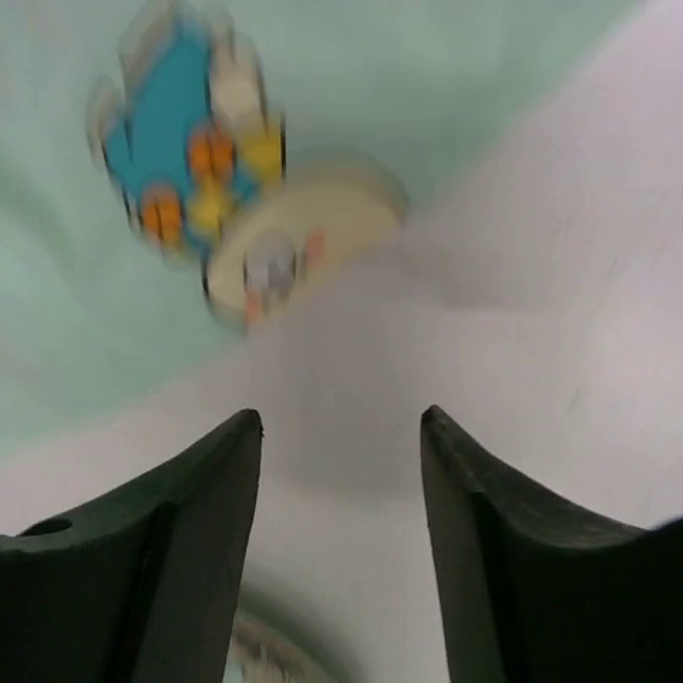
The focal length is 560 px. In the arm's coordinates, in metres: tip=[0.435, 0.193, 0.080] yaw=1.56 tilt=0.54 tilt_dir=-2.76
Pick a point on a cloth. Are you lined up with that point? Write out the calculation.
Cloth: at (30, 327)
Going straight down, the gripper lands at: (375, 352)
Gap right in the picture ≈ -0.135 m
Gap up in the picture ≈ 0.002 m
Picture right, in the arm's axes = (cos(yaw), sin(yaw)) = (cos(1.56), sin(1.56)) = (0.011, 1.000)
Picture up, in the arm's axes = (-sin(yaw), cos(yaw)) = (-1.000, 0.011)
Move = gap right × picture right + gap up × picture up = -0.135 × (0.011, 1.000) + 0.002 × (-1.000, 0.011) = (-0.003, -0.135) m
New position = tip + move = (0.435, 0.193) + (-0.003, -0.135) = (0.432, 0.058) m
Length of the move = √((-0.003)² + (-0.135)²) = 0.135 m
Lined up (within 0.02 m)? 0.135 ≥ 0.02, so no
